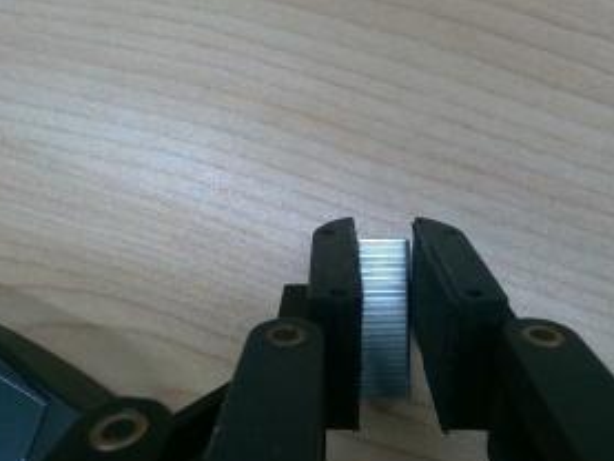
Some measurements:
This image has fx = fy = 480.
[INFO] farther one between the small silvery ribbed metal cylinder seen at [384, 318] and the point at [572, 362]: The small silvery ribbed metal cylinder seen at [384, 318]
[INFO] excess range of the point at [329, 49] relative to the point at [466, 337]: 6.0 centimetres
[INFO] the small silvery ribbed metal cylinder seen at [384, 318] / the point at [572, 362] distance: 3.6 centimetres
[INFO] sensor-to-point at [83, 47] distance: 13.8 centimetres
[INFO] Euclidean distance the point at [548, 131] to the point at [329, 49]: 6.2 centimetres
[INFO] point-to-point distance the point at [466, 337]–the point at [415, 107]: 7.3 centimetres
[INFO] sensor-to-point at [415, 107] distance: 12.6 centimetres
[INFO] distance camera to the point at [528, 58]: 12.5 centimetres
